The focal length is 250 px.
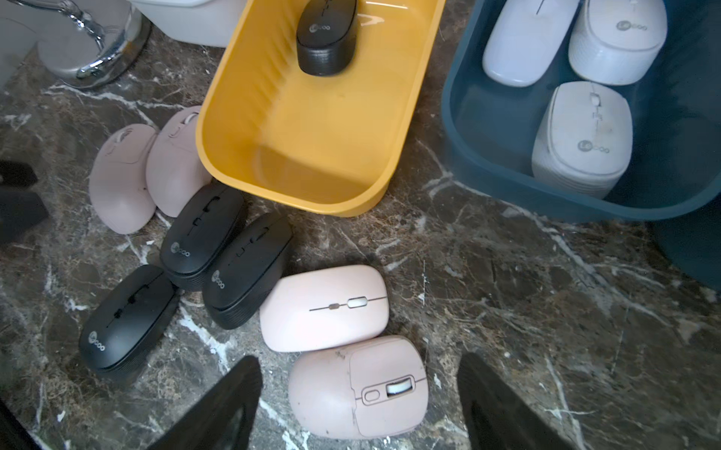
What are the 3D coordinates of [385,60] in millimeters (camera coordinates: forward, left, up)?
(256, -27, 154)

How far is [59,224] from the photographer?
286 millimetres

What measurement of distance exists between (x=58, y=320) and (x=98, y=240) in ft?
0.28

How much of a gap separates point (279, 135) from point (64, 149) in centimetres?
28.0

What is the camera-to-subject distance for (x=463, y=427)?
7.47 inches

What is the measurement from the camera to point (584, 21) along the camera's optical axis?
0.695ft

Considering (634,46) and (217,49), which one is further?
(217,49)

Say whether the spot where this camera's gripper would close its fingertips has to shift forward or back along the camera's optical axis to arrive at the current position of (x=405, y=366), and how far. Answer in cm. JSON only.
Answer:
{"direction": "forward", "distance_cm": 8.6}

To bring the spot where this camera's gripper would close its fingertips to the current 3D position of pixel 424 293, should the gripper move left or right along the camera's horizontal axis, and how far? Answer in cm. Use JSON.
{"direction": "right", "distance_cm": 5.4}

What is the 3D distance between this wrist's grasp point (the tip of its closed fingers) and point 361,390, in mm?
94

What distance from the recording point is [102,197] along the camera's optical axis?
24.5cm

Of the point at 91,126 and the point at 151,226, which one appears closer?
the point at 151,226

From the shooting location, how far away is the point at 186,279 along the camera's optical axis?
0.22 m

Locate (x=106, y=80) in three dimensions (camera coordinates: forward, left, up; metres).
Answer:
(0.314, 0.315, 0.166)

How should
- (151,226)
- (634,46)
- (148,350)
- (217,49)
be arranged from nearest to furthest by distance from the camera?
1. (634,46)
2. (148,350)
3. (151,226)
4. (217,49)

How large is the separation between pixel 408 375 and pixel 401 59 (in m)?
0.26

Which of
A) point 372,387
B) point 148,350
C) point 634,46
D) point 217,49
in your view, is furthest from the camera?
point 217,49

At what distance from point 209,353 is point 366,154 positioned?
0.740ft

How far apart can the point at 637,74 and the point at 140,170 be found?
446 mm

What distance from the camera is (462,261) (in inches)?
8.37

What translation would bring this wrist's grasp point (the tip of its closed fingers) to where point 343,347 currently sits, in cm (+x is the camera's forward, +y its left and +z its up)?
(9.7, 1.2, -3.8)

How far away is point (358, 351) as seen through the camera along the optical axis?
0.605 feet

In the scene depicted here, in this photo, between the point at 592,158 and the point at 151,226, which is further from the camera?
the point at 151,226

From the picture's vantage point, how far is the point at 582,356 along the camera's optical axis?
187 mm

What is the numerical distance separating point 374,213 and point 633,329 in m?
0.21

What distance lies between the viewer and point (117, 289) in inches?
9.14

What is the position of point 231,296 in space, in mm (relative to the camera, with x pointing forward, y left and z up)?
(195, 98, -52)
